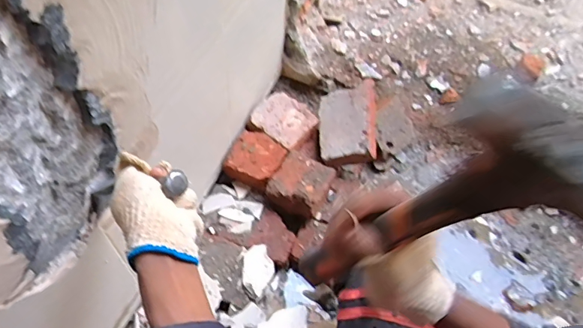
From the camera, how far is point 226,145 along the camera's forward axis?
86.3cm

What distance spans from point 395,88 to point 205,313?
2.815 ft

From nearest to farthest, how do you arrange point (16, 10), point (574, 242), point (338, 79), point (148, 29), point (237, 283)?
point (16, 10)
point (148, 29)
point (237, 283)
point (574, 242)
point (338, 79)

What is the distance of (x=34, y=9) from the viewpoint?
343mm

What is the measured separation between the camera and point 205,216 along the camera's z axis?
862 mm

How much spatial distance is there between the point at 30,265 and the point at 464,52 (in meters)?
1.09

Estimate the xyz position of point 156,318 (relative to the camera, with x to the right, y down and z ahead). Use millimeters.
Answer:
(-111, 127, 360)

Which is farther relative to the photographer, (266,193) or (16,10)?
(266,193)

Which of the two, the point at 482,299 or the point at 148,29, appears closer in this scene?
the point at 148,29

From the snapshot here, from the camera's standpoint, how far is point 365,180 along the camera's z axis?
988 mm

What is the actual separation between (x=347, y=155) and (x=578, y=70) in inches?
27.76

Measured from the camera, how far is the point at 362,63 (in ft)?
3.60

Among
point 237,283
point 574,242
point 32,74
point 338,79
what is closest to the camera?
point 32,74

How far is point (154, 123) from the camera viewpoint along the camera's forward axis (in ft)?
1.90

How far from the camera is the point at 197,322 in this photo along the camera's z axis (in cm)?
36.6

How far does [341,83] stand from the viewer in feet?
3.49

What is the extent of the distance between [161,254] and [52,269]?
0.665 feet

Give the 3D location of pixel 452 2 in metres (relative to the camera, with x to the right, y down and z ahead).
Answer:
(0.455, -0.456, 1.288)

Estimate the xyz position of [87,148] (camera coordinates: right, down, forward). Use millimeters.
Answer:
(-230, -18, 492)

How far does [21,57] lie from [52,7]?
49 millimetres

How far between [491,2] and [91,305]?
4.173ft

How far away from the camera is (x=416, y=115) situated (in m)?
1.07

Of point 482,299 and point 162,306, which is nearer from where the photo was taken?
point 162,306
